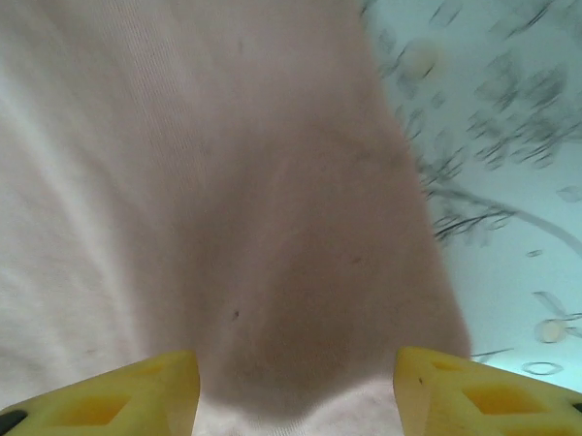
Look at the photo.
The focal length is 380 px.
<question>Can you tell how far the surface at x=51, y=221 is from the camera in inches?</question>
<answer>4.1 in</answer>
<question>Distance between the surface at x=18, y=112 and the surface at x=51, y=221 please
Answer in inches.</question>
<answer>1.2 in</answer>
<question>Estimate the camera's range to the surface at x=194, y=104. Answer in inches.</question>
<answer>3.9 in</answer>
